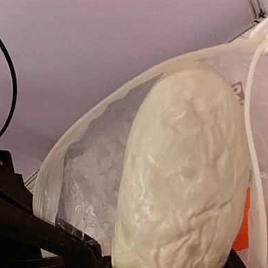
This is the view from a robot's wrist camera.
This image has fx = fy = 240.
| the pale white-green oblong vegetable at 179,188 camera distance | 7.3cm |
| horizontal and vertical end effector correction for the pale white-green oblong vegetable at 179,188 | 0.5cm right and 4.3cm up |
